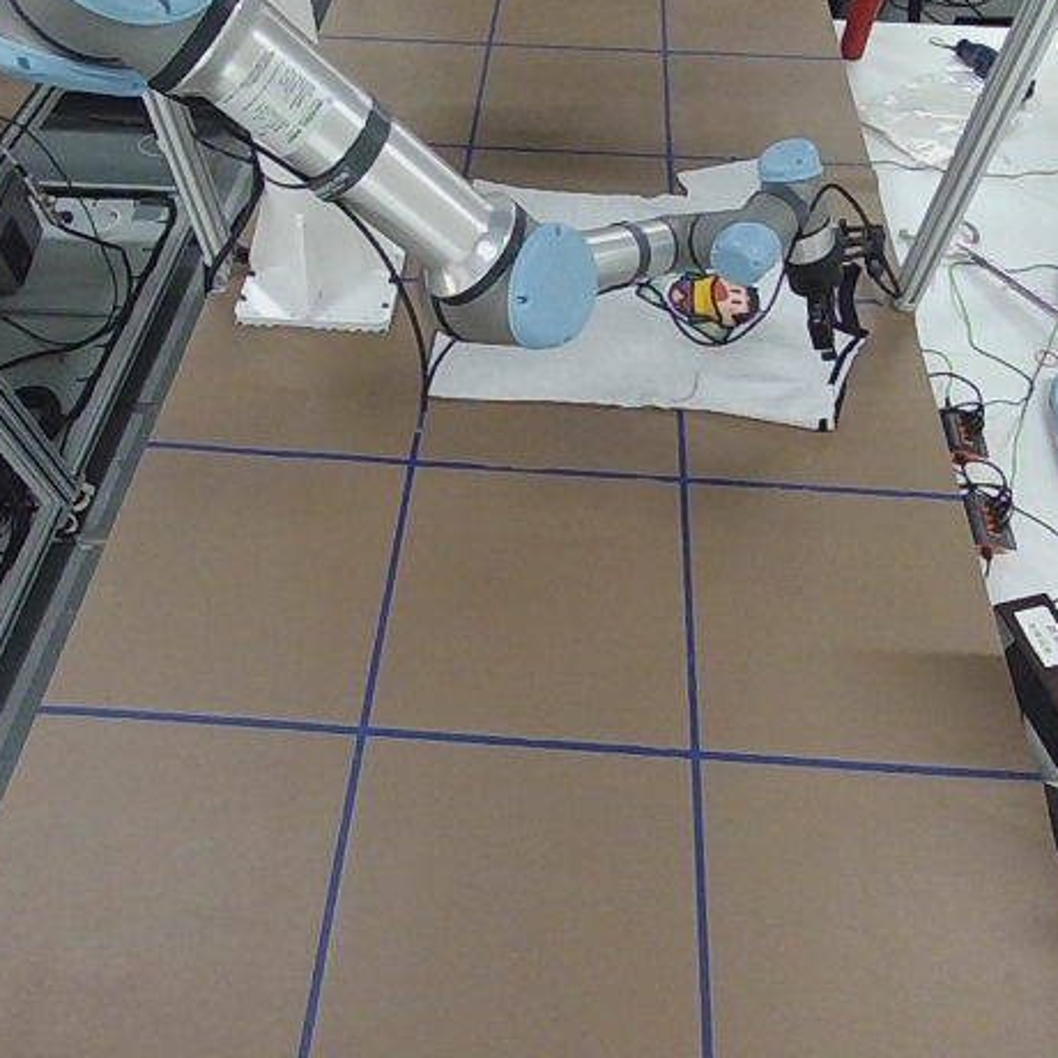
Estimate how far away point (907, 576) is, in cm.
114.8
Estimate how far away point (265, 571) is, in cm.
115.1
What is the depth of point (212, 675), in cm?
106.3
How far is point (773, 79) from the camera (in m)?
1.870
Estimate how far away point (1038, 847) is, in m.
0.948
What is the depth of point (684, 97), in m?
1.821
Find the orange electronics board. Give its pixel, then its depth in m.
(967, 435), 1.380 m
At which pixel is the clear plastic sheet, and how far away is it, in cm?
(925, 120), 195.8 cm
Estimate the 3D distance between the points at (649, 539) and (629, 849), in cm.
41.1
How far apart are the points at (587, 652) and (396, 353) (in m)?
0.600
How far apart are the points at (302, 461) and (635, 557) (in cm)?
50.9
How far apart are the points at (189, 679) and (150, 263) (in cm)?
193.3
